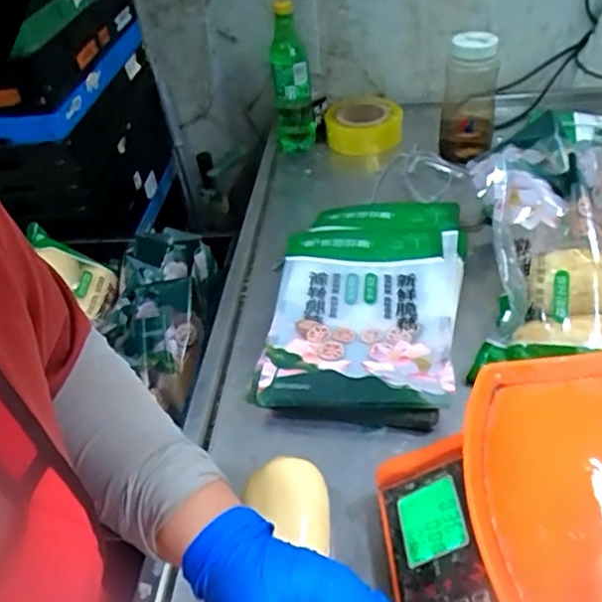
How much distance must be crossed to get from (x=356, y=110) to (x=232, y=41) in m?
0.246

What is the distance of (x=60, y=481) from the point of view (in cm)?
27.3

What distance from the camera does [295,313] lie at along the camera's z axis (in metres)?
0.711

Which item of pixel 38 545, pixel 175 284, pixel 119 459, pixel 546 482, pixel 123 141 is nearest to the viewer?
pixel 38 545

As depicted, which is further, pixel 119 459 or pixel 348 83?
pixel 348 83

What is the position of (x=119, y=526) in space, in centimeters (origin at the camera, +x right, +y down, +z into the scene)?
(-11.5, 14.3, 38.9)

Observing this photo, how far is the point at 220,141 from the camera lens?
1196mm

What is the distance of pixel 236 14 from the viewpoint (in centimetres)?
103.0

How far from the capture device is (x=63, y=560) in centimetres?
27.6

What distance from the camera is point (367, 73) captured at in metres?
1.061

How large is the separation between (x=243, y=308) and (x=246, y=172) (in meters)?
0.564

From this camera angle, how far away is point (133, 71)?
1032 millimetres

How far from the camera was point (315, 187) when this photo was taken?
99.4 centimetres

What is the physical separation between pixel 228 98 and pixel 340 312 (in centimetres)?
59.9

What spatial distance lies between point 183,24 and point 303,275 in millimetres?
550

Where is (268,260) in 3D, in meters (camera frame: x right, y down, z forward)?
(-0.043, -0.053, 0.810)

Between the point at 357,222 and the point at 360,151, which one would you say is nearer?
the point at 357,222

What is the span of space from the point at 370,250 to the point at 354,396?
24.3cm

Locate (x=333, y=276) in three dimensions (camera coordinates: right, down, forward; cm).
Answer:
(4.0, -3.0, 76.3)

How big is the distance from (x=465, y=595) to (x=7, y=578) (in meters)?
0.318

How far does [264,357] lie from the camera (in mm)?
661

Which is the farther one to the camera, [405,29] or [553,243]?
[405,29]

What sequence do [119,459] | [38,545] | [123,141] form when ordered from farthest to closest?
1. [123,141]
2. [119,459]
3. [38,545]
